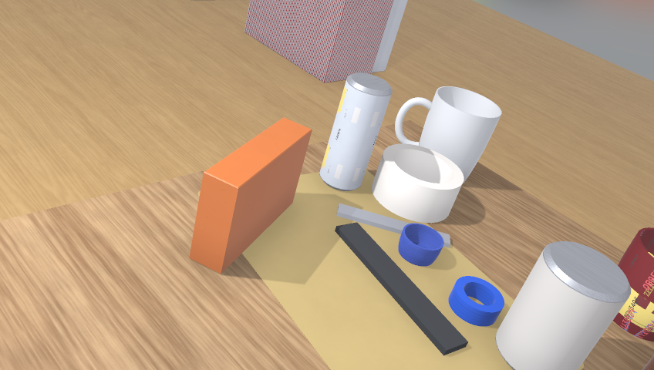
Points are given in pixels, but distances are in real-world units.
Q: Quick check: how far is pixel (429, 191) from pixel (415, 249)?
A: 9 cm
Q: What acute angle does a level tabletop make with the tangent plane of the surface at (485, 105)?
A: 90°
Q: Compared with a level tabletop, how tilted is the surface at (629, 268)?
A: 88°
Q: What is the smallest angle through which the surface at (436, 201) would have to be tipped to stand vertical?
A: 0°
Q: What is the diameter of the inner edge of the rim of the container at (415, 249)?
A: 4 cm
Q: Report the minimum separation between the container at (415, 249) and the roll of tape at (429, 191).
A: 4 cm
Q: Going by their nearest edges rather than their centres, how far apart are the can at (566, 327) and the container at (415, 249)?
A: 9 cm
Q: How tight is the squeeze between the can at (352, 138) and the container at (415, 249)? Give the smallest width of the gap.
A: 9 cm
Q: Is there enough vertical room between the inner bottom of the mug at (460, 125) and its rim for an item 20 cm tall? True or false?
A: false
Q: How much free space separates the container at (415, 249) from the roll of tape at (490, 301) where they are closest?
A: 4 cm
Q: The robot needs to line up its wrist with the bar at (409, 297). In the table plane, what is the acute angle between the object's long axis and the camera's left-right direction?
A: 57°
